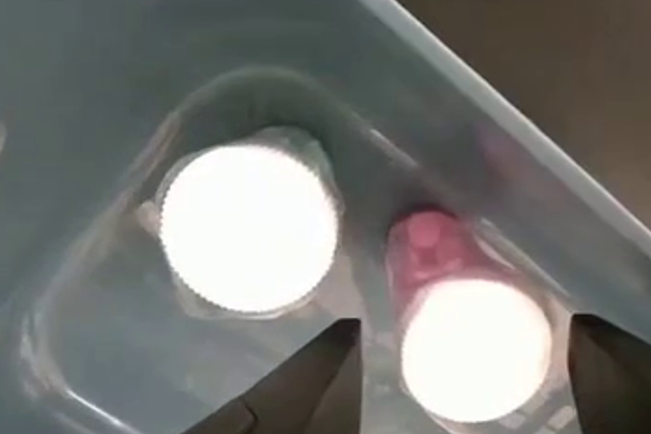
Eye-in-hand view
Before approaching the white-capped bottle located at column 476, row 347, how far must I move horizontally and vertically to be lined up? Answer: Left 1 millimetre / up 1 millimetre.
